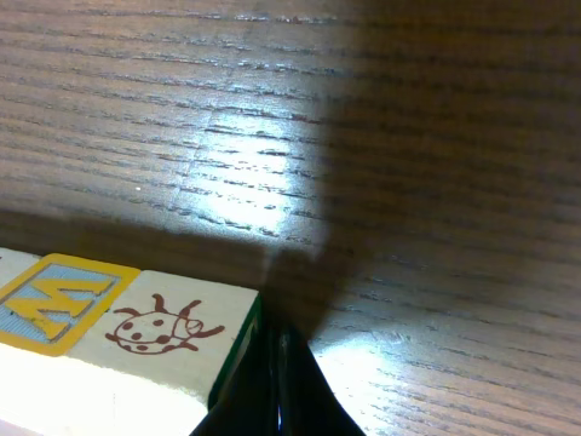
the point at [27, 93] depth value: 8.0 centimetres
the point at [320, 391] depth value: 6.5 centimetres
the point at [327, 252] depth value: 8.1 centimetres
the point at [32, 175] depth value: 9.1 centimetres
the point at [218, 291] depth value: 9.0 centimetres
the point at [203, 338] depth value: 8.0 centimetres
